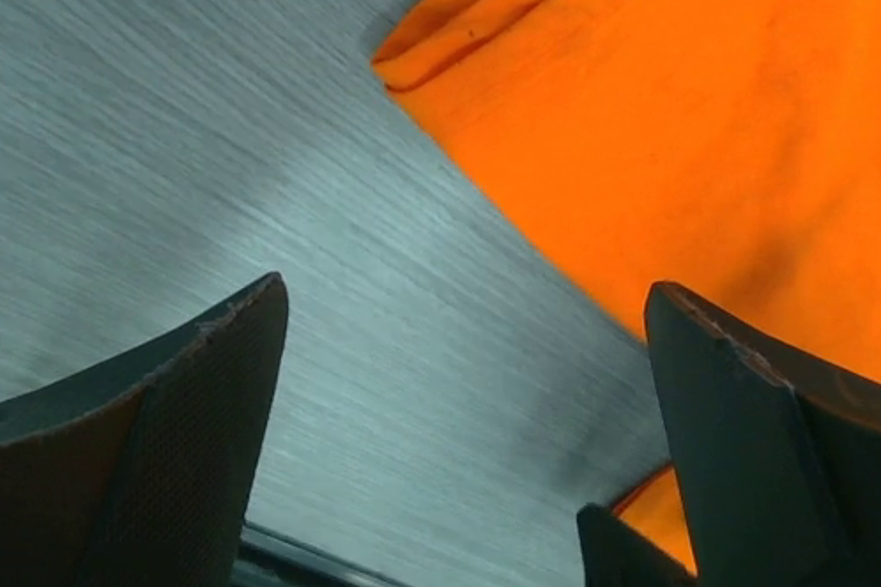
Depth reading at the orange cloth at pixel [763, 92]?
About 26.9 cm.
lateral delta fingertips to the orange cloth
Right 11.1 cm.
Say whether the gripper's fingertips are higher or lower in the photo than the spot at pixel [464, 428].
Higher.
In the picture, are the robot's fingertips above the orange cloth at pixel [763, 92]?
No.
